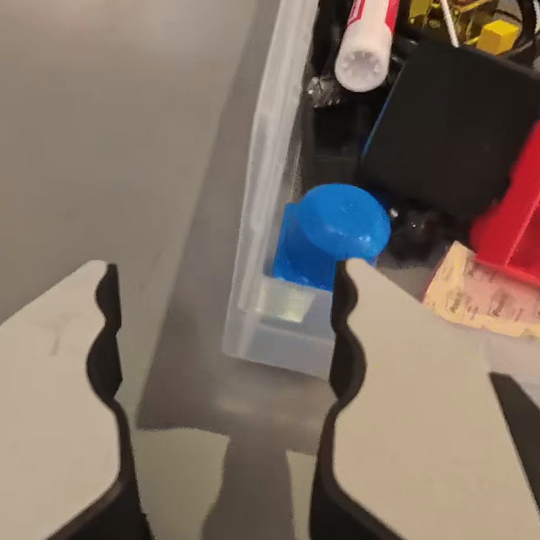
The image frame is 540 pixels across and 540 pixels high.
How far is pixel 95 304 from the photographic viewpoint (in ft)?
0.342

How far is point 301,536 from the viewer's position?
16.1 cm

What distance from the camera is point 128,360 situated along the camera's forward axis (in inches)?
7.03

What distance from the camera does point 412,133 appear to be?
0.204 m

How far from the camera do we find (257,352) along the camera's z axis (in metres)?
0.154

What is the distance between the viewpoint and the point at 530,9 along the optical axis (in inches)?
10.53

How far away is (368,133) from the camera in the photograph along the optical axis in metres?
0.228

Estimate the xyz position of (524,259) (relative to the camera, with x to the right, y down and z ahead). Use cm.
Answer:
(9.6, -0.3, 21.5)

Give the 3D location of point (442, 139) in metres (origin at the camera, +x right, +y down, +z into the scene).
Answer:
(0.061, -0.046, 0.203)

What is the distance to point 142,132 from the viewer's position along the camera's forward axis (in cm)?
23.4

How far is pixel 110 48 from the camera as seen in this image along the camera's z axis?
0.844ft
